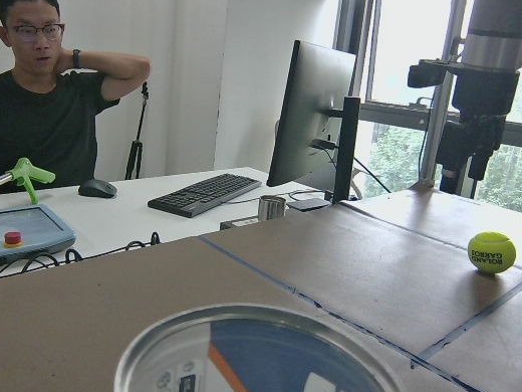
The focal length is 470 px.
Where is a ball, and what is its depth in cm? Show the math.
Location: (492, 249)
Opposite edges: (491, 231), (491, 273)
Apparent size = 273 - 231 = 42 px
Actual size ≈ 6.5 cm
Depth = focal length · actual size / apparent size = 470 · 6.5 / 42 = 72.7 cm
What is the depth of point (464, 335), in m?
0.56
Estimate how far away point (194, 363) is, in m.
0.46
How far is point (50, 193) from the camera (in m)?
1.26
